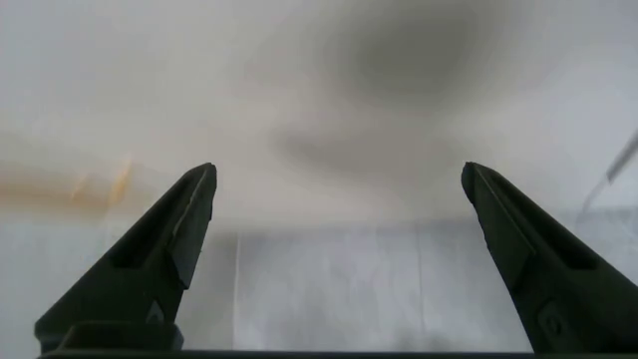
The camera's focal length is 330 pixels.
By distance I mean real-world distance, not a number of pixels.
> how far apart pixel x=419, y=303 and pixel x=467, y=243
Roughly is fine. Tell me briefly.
The distance separating pixel x=419, y=303 and pixel x=467, y=243 is roughly 16 cm.
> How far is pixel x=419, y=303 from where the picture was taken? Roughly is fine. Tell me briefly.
The range from the camera to pixel x=419, y=303 is 69 cm.
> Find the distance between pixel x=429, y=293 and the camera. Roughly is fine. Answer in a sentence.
The estimated depth of pixel x=429, y=293 from the camera is 69 cm.
